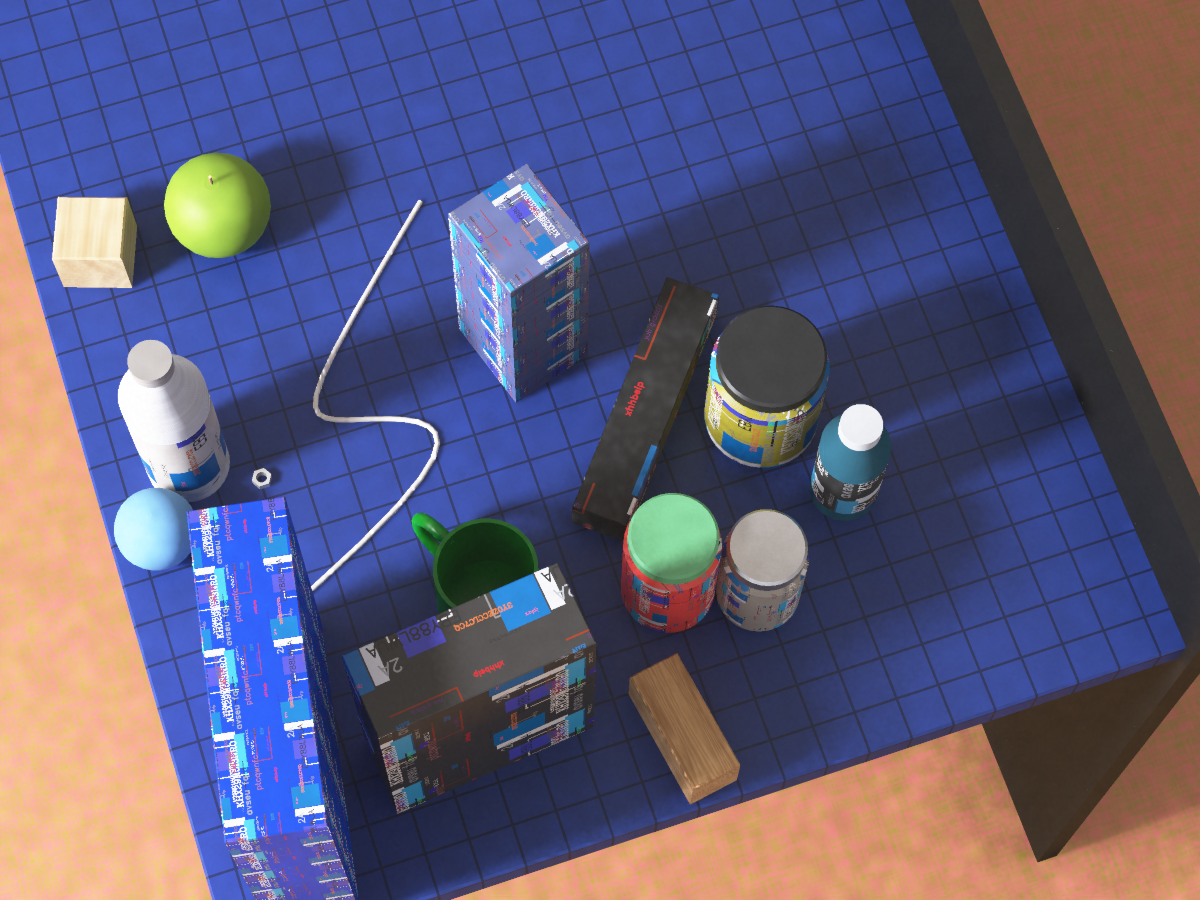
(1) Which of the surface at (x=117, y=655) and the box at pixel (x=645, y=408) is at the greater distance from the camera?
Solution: the surface at (x=117, y=655)
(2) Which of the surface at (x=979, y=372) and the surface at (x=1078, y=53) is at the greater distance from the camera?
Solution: the surface at (x=1078, y=53)
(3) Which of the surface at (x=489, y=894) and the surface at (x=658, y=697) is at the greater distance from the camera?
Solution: the surface at (x=489, y=894)
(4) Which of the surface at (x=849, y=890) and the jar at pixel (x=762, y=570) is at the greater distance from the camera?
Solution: the surface at (x=849, y=890)
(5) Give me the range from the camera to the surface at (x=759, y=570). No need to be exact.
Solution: 1.8 meters
